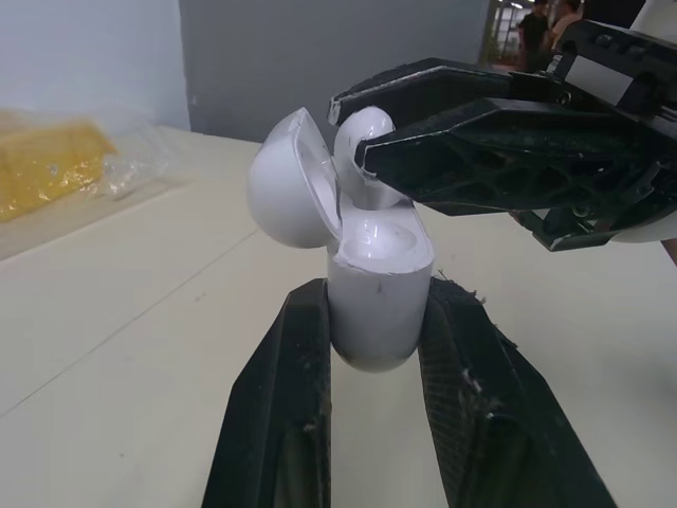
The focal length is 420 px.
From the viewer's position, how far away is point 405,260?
74 millimetres

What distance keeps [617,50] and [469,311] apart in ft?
0.29

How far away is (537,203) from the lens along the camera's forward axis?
10.1 centimetres

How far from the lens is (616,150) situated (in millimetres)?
98

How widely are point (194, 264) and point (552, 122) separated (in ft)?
1.00

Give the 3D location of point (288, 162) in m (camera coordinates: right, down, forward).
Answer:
(-0.009, -0.016, 0.072)

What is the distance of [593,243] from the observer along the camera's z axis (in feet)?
0.43

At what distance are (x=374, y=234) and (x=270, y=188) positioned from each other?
0.02 meters

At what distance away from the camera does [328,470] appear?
0.207 feet

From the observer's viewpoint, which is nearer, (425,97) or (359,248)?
(359,248)

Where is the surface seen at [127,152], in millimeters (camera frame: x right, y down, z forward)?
(-257, -122, 501)

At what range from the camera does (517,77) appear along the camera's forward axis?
0.12m

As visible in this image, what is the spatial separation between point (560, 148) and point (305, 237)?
6.0cm

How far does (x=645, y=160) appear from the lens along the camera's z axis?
101 millimetres

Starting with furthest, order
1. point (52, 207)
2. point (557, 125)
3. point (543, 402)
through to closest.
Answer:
point (52, 207), point (557, 125), point (543, 402)

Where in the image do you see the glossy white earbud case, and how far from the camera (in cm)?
(379,303), 7.5 cm

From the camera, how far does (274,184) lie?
73mm

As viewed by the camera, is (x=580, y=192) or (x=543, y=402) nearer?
(x=543, y=402)
